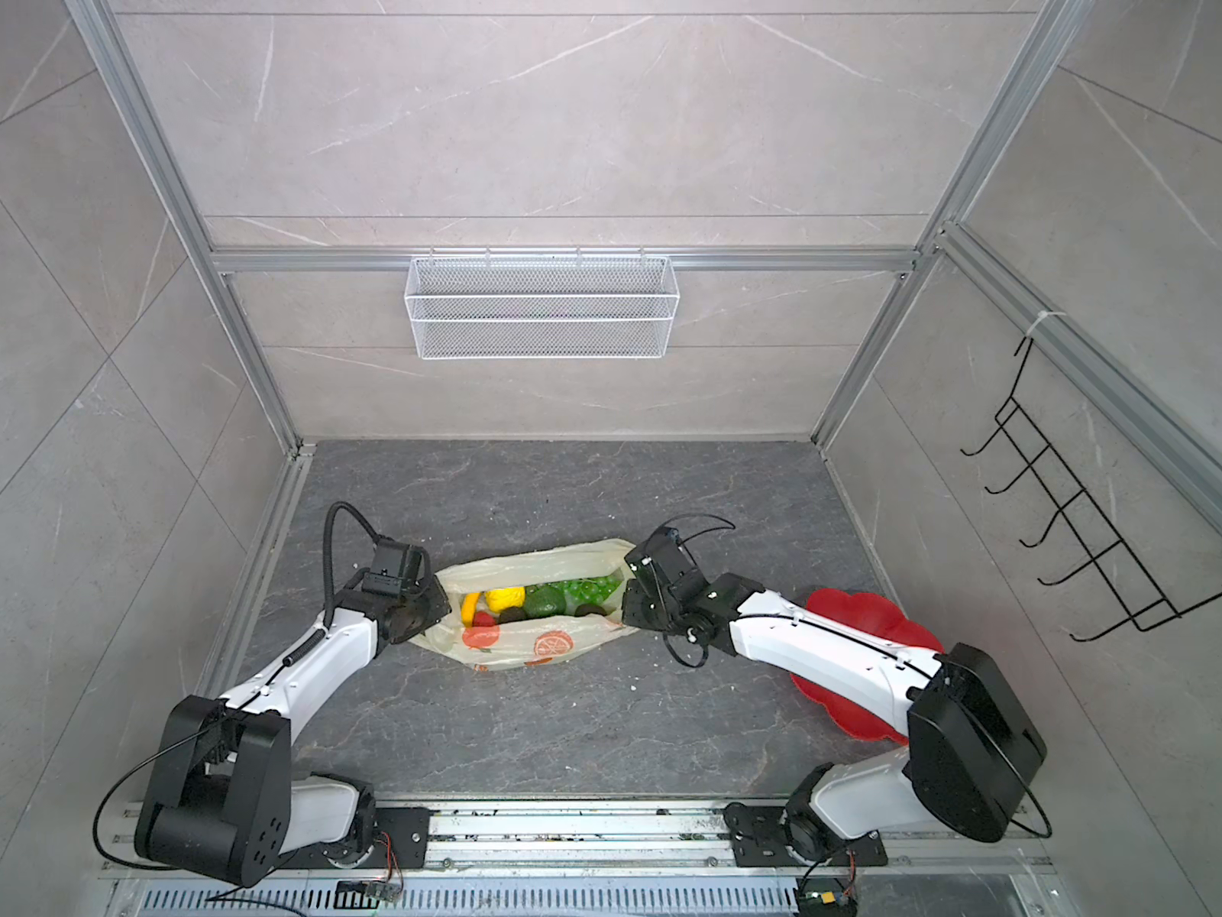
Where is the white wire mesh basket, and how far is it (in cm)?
(450, 313), 90.3 cm
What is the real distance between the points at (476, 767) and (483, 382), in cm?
71.7
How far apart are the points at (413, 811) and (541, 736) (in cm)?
20.4
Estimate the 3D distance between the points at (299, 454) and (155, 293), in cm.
46.7
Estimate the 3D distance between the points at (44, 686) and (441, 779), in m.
0.500
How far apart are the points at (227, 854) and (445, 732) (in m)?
0.453
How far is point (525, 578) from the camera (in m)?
0.870
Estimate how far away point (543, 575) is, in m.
0.875
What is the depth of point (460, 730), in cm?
84.5
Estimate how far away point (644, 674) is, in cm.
90.1
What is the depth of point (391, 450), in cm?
122.0
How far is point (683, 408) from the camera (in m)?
1.191
